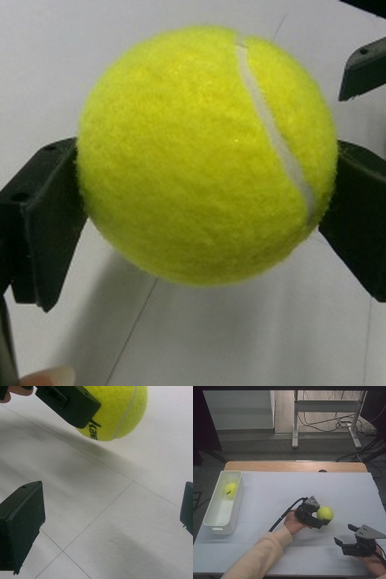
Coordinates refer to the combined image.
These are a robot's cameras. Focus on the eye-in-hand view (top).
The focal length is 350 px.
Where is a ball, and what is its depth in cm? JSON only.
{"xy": [206, 153], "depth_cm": 6.8}
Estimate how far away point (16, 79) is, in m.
0.19
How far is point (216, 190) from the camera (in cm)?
6.9
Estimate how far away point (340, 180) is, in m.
0.09
